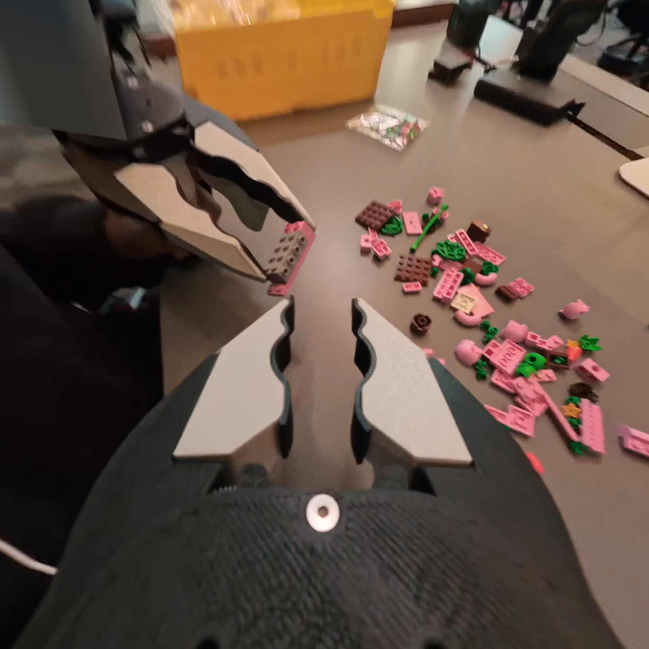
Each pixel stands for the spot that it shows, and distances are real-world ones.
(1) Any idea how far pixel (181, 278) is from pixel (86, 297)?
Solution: about 8cm
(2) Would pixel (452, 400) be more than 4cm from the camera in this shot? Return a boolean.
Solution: true
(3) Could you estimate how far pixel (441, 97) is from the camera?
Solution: about 44cm
